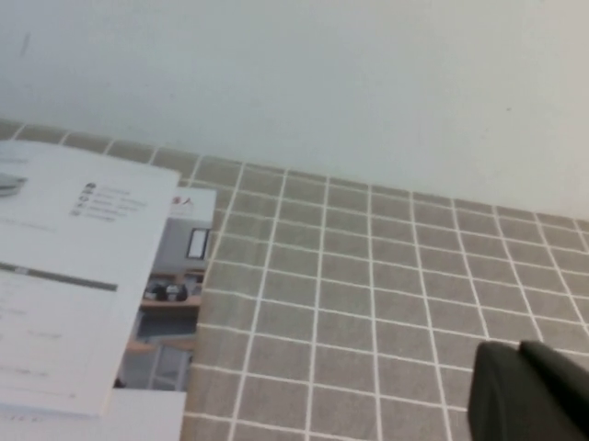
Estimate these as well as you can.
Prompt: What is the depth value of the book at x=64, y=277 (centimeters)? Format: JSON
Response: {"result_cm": 42.1}

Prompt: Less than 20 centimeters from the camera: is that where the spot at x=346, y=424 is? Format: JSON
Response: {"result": false}

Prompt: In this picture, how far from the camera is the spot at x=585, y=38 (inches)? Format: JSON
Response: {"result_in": 21.0}

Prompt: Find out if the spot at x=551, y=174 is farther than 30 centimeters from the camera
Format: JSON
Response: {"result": true}

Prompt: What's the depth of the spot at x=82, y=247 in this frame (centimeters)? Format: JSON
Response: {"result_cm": 45.1}

